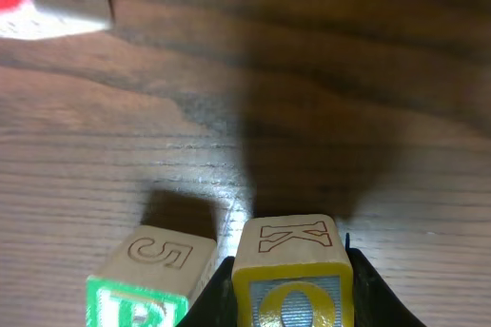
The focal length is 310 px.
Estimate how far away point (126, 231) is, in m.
0.116
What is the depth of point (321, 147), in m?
0.101
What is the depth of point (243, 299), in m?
0.078
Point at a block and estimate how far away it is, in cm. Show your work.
Location: (292, 270)
Opposite edges: (232, 278), (352, 278)
Span in the image = 352 - 232 = 120 px
True span ≈ 3.1 cm
Distance from the camera = focal length · true span / span in the image = 310 · 3.1 / 120 = 8.0 cm
